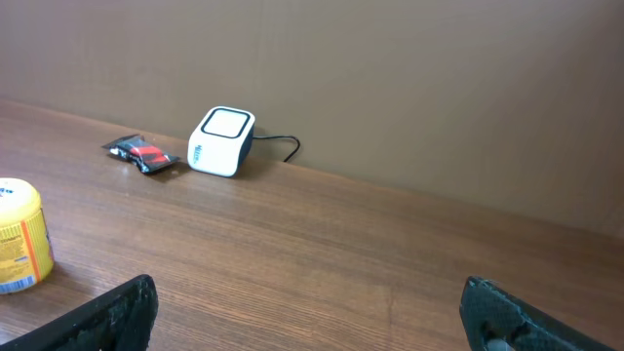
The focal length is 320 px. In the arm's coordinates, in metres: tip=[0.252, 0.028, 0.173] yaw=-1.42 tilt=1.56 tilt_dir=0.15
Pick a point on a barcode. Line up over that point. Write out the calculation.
Barcode: pixel (20, 284)
Spot straight below the gripper: below the picture
Offset right in the picture: about -0.229 m
Offset up in the picture: about 0.138 m
Picture right, in the arm's axes = (cos(yaw), sin(yaw)) = (cos(-1.42), sin(-1.42)) = (0.150, -0.989)
Picture up, in the arm's axes = (-sin(yaw), cos(yaw)) = (0.989, 0.150)
Move = offset right * picture right + offset up * picture up = -0.229 * (0.150, -0.989) + 0.138 * (0.989, 0.150) = (0.102, 0.247) m
New position = tip + move = (0.252, 0.028) + (0.102, 0.247) = (0.354, 0.275) m
Distance to move = sqrt(0.102^2 + 0.247^2) = 0.267 m
Lined up to begin with (within 0.02 m)? 0.267 >= 0.02, so no
